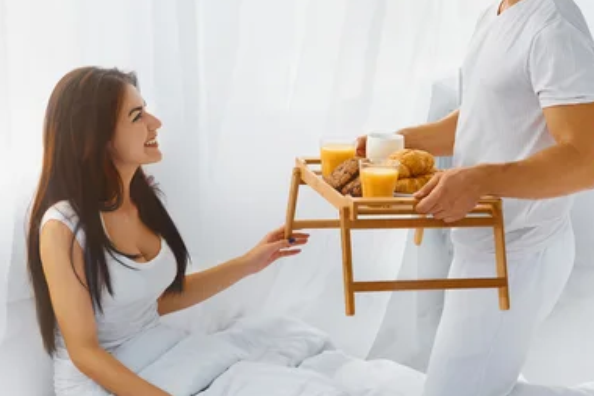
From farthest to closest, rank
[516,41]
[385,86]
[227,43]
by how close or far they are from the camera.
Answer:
[385,86]
[227,43]
[516,41]

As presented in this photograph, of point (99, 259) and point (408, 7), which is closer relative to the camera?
point (99, 259)

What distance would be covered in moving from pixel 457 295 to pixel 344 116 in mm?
784

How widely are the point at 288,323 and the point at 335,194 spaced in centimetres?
66

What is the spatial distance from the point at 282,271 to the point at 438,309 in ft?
2.48

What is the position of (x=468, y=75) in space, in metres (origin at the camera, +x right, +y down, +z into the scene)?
(0.35, -0.25, 2.20)

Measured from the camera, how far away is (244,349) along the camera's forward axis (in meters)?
2.34

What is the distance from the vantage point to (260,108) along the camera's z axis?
8.59 ft

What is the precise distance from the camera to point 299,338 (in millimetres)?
2461

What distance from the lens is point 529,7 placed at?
204 cm

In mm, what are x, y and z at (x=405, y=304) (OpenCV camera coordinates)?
(313, 306, 3121)

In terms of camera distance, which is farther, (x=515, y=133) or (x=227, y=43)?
(x=227, y=43)

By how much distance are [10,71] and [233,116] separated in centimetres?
60

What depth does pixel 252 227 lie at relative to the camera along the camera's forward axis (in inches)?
105

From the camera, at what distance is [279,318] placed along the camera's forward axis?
2.51 m

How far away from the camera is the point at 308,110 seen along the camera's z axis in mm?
2745

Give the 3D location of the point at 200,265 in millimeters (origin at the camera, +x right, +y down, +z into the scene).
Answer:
(-229, 160, 2577)

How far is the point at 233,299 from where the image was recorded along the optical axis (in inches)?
105

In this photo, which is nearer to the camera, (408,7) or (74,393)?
(74,393)

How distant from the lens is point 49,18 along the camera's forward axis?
2157mm

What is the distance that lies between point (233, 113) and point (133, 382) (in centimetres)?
78

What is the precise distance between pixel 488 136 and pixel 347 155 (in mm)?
280

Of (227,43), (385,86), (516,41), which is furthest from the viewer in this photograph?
(385,86)
